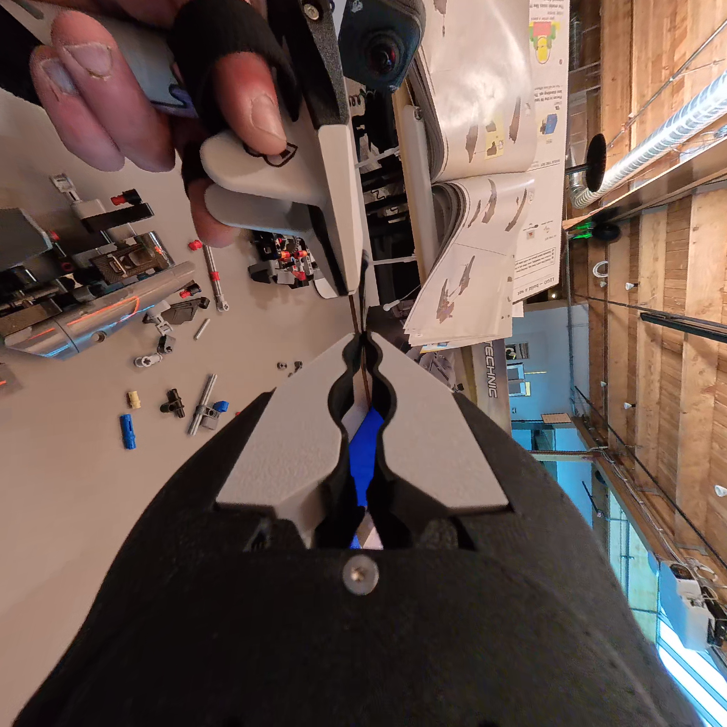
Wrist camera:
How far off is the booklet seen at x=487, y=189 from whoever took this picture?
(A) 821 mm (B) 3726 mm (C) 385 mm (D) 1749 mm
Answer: (C) 385 mm
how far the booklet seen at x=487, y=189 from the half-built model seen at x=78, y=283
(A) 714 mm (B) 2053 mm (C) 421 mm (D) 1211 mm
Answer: (C) 421 mm
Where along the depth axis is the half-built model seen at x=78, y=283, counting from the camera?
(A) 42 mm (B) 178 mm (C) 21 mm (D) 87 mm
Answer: (B) 178 mm
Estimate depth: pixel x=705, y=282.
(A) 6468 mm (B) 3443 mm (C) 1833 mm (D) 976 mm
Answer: (B) 3443 mm
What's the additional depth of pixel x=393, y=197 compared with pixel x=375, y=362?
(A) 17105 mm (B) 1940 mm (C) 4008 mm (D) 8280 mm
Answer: (B) 1940 mm
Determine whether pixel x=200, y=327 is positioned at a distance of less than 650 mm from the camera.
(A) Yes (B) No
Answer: (A) Yes
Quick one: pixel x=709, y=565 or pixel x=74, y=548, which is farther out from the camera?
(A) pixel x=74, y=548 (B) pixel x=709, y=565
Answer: (B) pixel x=709, y=565
